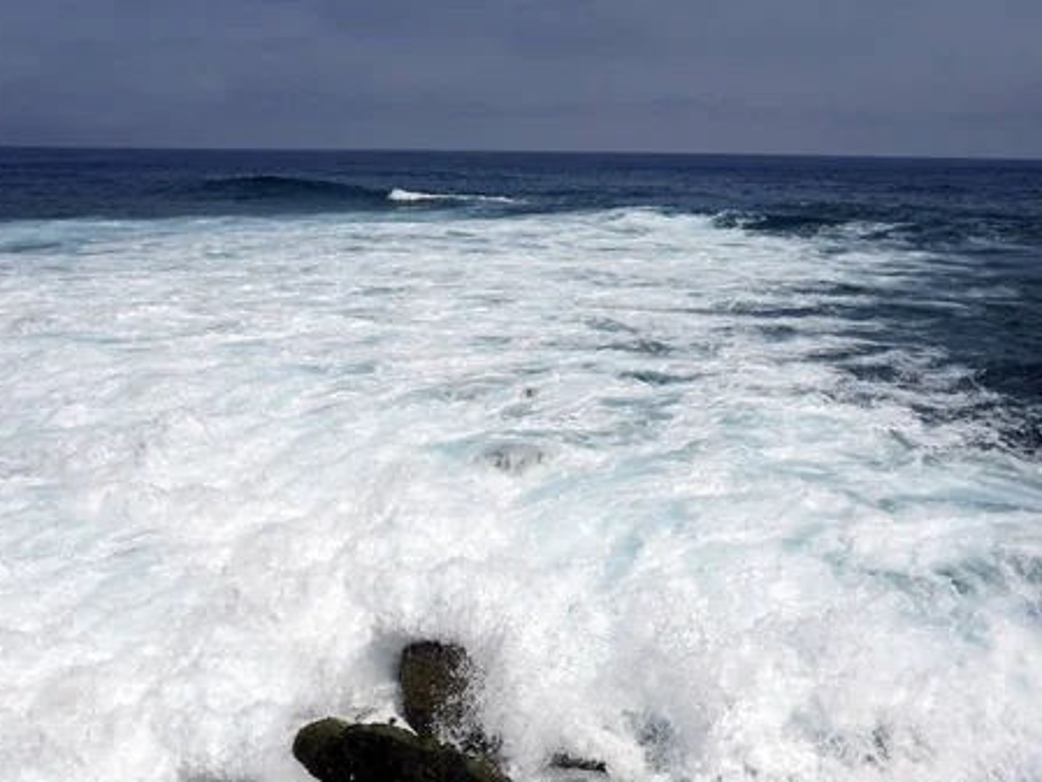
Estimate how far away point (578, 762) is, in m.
5.535
